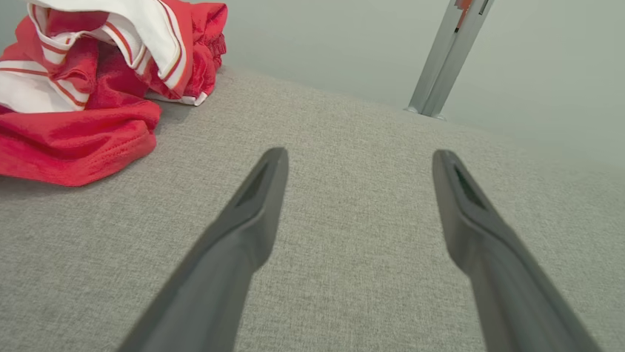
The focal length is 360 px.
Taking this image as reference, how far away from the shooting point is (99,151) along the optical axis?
10.41 inches

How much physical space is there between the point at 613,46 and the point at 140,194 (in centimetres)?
85.4

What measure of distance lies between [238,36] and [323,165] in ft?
1.669

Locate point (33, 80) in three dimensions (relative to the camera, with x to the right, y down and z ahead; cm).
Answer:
(-21.3, -7.4, 28.6)

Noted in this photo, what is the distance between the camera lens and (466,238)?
0.259 feet

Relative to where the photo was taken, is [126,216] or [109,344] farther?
[126,216]

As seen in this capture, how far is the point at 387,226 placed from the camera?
11.03 inches

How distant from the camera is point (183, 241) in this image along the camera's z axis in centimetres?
24.1

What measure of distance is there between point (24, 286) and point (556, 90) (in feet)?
2.856

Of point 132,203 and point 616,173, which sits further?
point 616,173

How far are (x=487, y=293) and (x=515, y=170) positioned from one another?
0.381 m

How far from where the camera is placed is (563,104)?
0.724 m

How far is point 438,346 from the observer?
0.219m

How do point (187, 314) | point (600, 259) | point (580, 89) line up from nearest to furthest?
point (187, 314) < point (600, 259) < point (580, 89)

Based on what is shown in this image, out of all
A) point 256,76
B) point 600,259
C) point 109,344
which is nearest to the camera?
point 109,344

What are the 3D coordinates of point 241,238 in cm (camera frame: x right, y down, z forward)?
(-1.5, 1.3, 7.9)

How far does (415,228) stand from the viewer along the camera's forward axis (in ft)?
0.933

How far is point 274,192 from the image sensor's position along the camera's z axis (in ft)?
0.306

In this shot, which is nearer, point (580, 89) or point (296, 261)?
point (296, 261)

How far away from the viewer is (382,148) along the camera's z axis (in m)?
0.365

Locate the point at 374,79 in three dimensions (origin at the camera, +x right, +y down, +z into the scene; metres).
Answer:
(0.131, -0.205, 0.744)

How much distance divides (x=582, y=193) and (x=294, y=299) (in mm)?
356

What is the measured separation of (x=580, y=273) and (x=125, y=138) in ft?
1.212
